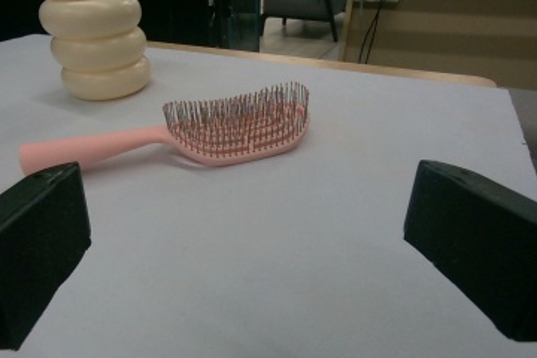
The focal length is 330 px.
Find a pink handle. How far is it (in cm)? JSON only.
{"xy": [85, 149], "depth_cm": 23.6}
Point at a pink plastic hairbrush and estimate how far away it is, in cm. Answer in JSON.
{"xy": [237, 130], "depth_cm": 26.1}
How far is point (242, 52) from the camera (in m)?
0.566
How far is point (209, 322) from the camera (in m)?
0.145
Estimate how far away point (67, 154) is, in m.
0.234
